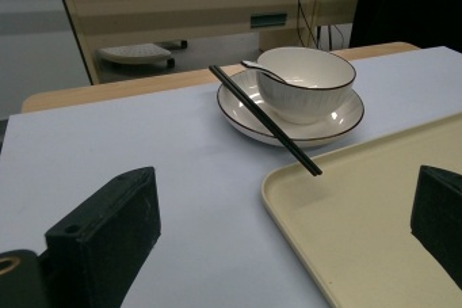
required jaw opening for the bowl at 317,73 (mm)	100
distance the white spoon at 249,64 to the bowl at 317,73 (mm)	119
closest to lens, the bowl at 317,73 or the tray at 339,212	tray
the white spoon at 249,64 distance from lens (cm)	29.3
